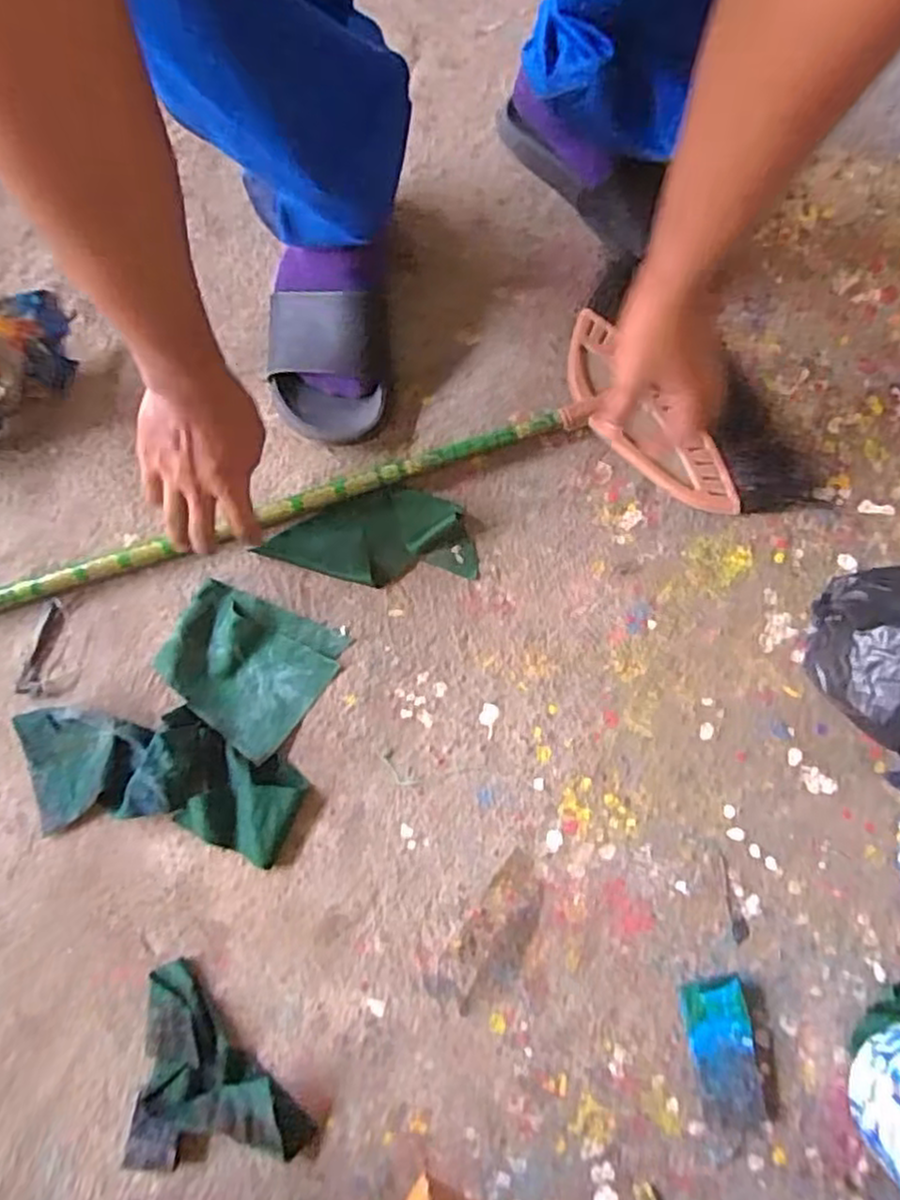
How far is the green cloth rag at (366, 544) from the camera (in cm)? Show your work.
Opposite edges: (254, 551), (469, 531)
Physical size ≈ 19.4 cm
Apparent size = √((469 − 254)² + (551 − 531)²) = 216 px
Focal length ≈ 730 px
Depth = focal length × physical size / apparent size = 730 × 19.4 / 216 = 65.6 cm
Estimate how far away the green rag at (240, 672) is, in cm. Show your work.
Opposite edges: (184, 610), (312, 707)
Physical size ≈ 14.3 cm
Apparent size = √((312 − 184)² + (707 − 610)²) = 161 px
Depth = focal length × physical size / apparent size = 730 × 14.3 / 161 = 64.8 cm
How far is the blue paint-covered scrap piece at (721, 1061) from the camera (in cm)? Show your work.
Opposite edges: (710, 977), (738, 1128)
Physical size ≈ 11.8 cm
Apparent size = √((738 − 710)² + (1128 − 977)²) = 154 px
Depth = focal length × physical size / apparent size = 730 × 11.8 / 154 = 55.9 cm
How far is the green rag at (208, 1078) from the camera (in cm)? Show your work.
Opposite edges: (175, 959), (174, 1170)
Physical size ≈ 16.5 cm
Apparent size = √((175 − 174)² + (1170 − 959)²) = 211 px
Depth = focal length × physical size / apparent size = 730 × 16.5 / 211 = 57.1 cm
